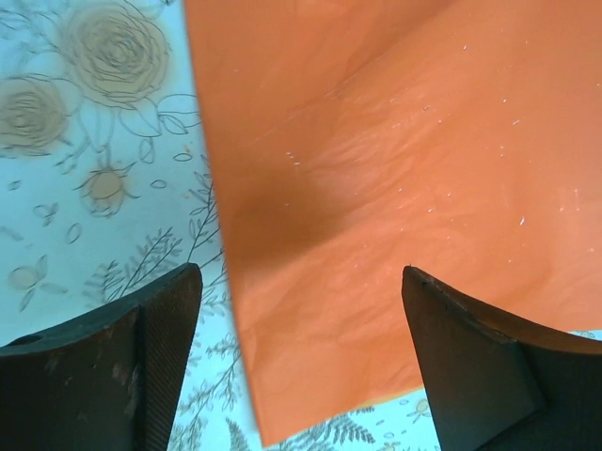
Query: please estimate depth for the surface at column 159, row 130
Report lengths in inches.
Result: 6.1
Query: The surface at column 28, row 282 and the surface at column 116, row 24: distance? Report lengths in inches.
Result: 4.3
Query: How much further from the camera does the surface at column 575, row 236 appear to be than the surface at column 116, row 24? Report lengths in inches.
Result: 3.8
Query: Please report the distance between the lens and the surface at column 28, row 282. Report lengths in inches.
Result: 5.9
